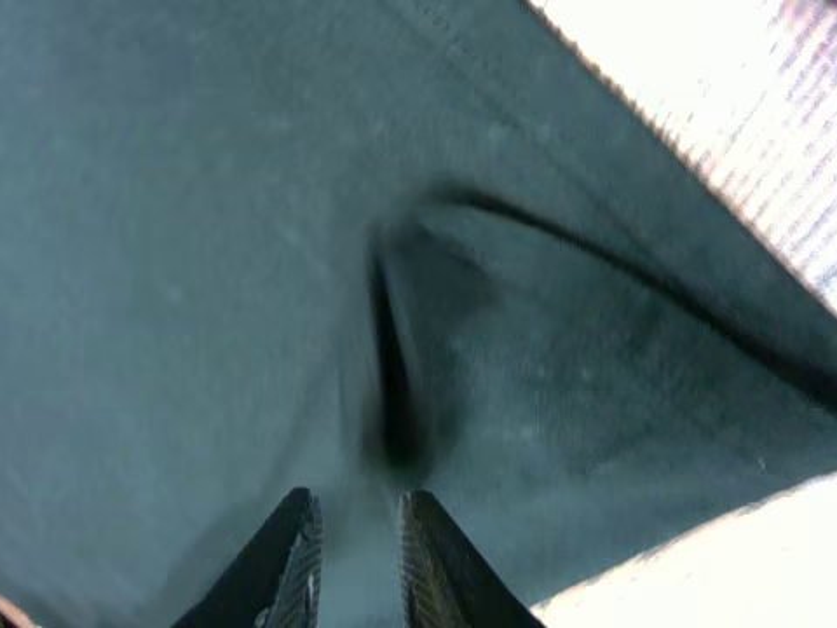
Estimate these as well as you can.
<question>Along the gripper's pointing direction, how far is the fingertip plane from the cloth at <156, 229>? Give it in mm.</question>
<answer>105mm</answer>
<question>Relative to the hand, does the cloth at <156, 229> fall on the left or right?</question>
<answer>left</answer>
